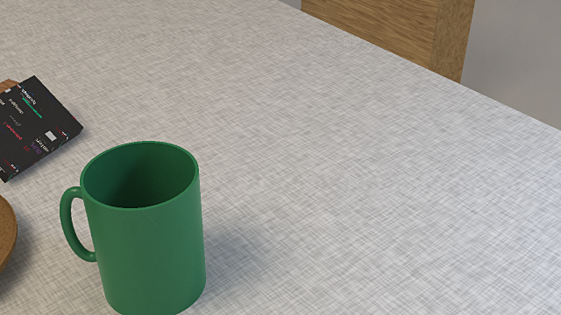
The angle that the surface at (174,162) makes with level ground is 90°.
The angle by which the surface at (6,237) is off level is 33°.
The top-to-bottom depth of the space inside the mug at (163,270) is 12.7 cm.
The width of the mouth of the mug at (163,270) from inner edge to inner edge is 9.4 cm.
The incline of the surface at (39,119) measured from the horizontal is 38°.
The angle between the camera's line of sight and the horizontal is 35°.
